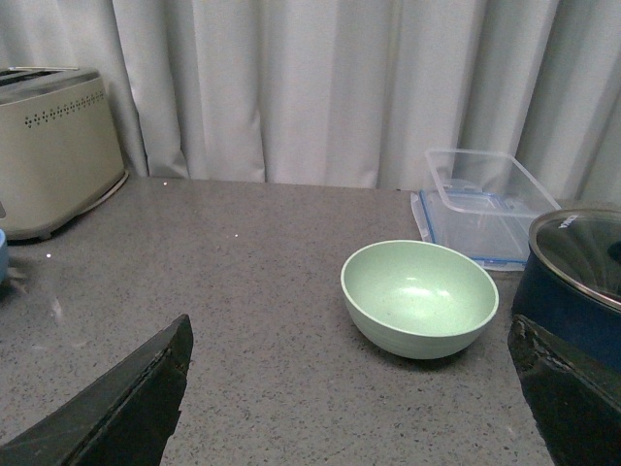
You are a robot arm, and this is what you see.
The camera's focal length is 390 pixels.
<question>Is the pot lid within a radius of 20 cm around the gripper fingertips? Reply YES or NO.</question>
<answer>NO</answer>
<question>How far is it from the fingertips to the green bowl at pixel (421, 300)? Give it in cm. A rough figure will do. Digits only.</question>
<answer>32</answer>
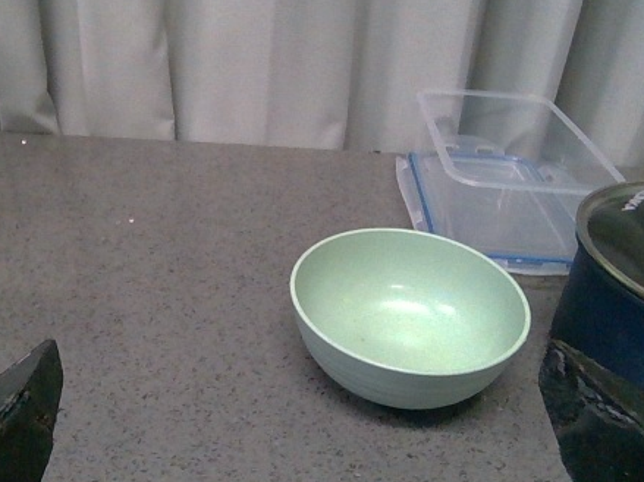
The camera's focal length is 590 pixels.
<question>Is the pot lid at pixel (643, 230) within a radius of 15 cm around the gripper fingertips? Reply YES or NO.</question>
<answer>NO</answer>
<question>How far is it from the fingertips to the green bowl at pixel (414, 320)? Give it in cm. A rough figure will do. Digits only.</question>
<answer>32</answer>
